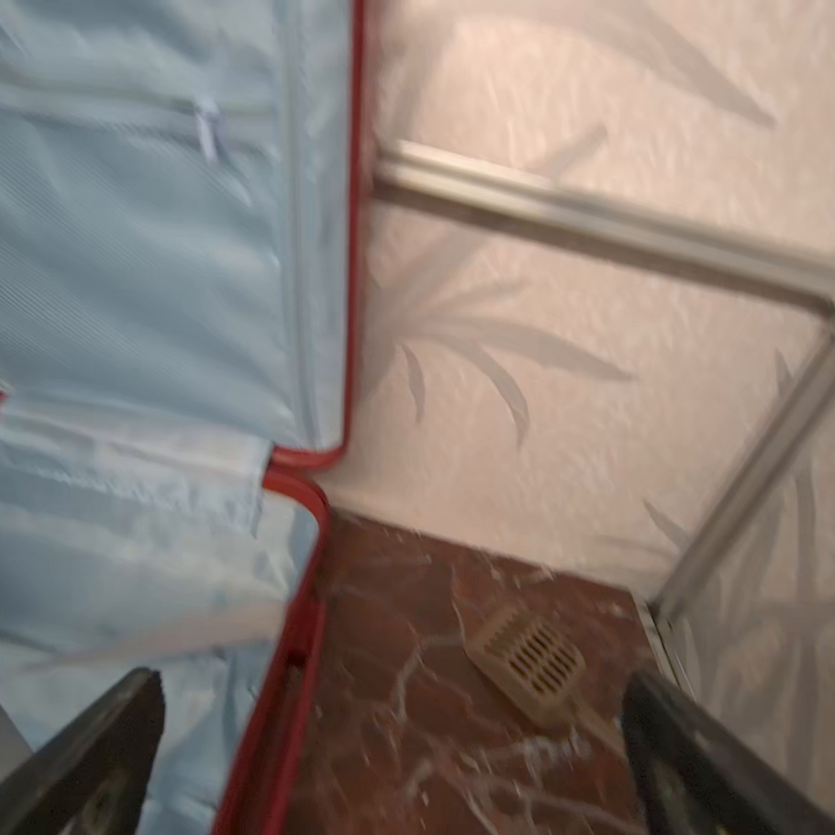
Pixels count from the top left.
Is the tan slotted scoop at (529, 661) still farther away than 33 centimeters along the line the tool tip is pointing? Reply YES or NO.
NO

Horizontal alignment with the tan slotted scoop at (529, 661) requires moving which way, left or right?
right

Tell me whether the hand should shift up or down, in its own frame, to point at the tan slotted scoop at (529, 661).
down

